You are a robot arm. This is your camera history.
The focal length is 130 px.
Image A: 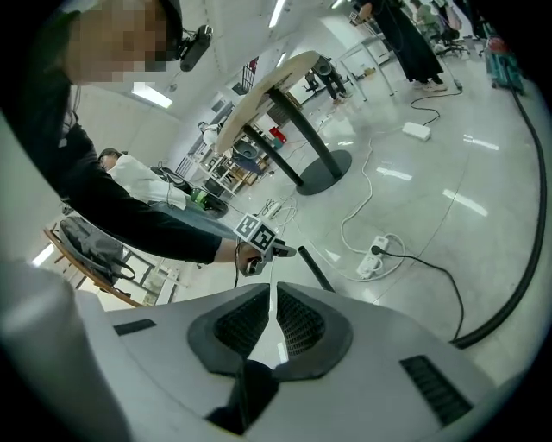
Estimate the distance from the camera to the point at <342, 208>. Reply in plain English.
From the lens, the point at <342, 208> is about 72.5 cm away.
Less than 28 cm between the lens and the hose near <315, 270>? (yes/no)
no
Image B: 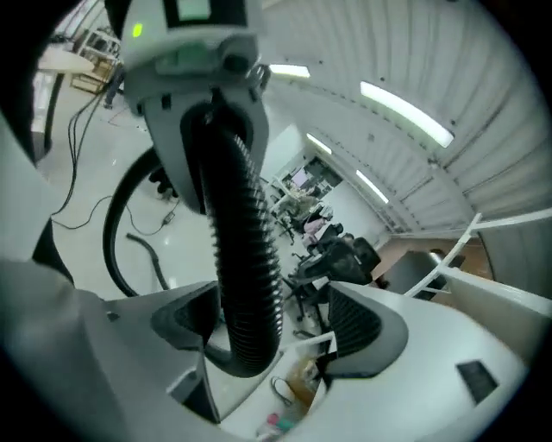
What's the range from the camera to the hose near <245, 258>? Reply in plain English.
Measured from the camera, the hose near <245, 258> is 7.4 cm away.
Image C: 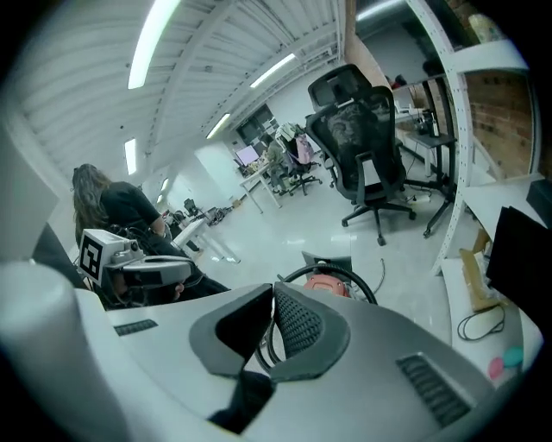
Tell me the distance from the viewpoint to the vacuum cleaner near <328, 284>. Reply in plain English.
The distance between the lens and the vacuum cleaner near <328, 284> is 48.1 cm.
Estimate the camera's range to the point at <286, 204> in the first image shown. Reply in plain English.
The point at <286, 204> in the first image shown lies at roughly 125.1 cm from the camera.
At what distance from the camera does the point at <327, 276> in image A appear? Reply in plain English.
The point at <327, 276> in image A lies at roughly 56.4 cm from the camera.
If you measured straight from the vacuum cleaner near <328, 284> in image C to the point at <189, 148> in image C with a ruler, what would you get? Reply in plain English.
The straight-line distance between the vacuum cleaner near <328, 284> in image C and the point at <189, 148> in image C is 502.6 cm.
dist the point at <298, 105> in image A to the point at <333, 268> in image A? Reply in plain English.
Taking depth into account, the point at <298, 105> in image A and the point at <333, 268> in image A are 692.9 cm apart.
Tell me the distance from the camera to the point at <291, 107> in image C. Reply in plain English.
The point at <291, 107> in image C lies at roughly 367.0 cm from the camera.
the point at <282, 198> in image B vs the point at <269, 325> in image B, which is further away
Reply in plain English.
Comparing how far the point at <282, 198> in image B and the point at <269, 325> in image B are from the camera, the farther is the point at <282, 198> in image B.
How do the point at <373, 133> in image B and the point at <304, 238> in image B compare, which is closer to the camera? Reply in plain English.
Checking the point at <373, 133> in image B against the point at <304, 238> in image B, the one with less depth is the point at <373, 133> in image B.
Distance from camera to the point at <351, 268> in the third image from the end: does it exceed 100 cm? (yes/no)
no
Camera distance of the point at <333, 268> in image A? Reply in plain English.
The point at <333, 268> in image A appears at a camera distance of 56.6 cm.
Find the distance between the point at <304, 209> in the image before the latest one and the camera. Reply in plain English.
The camera is separated from the point at <304, 209> in the image before the latest one by 270.4 cm.
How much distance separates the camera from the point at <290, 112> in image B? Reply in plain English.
Looking through the camera, the point at <290, 112> in image B is about 391.1 cm away.
